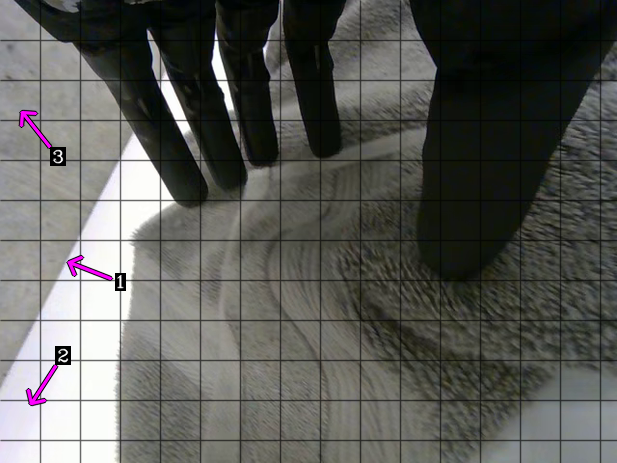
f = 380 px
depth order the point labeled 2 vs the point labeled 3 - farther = point labeled 3
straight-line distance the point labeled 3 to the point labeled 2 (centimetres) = 34.7
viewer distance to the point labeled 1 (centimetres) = 48.8
